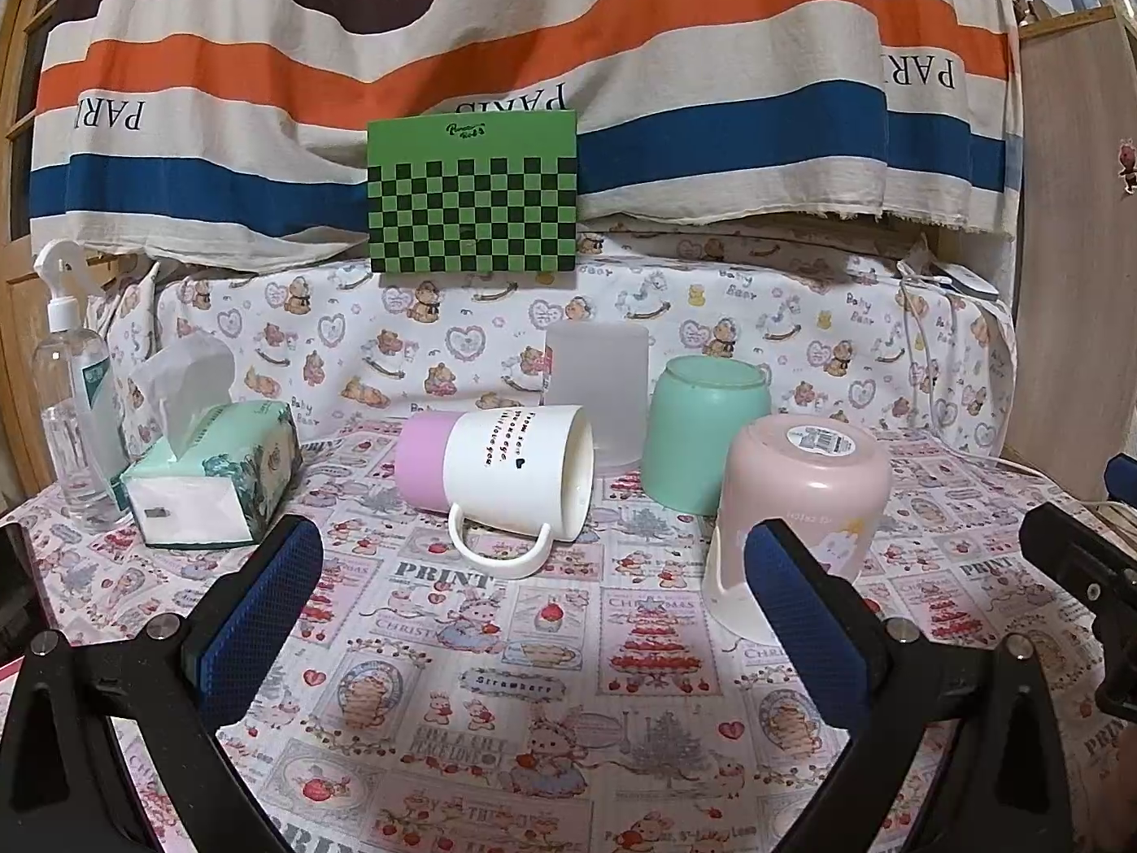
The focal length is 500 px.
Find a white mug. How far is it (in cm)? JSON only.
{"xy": [516, 468], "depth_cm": 25.8}
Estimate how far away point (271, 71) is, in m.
0.372
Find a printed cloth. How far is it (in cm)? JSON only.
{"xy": [764, 20], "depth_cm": 32.7}
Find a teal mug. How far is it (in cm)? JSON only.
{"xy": [705, 398], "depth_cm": 29.7}
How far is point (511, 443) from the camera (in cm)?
26.5
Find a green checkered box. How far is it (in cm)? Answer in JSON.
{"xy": [466, 193], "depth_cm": 37.9}
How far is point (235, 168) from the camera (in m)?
0.411
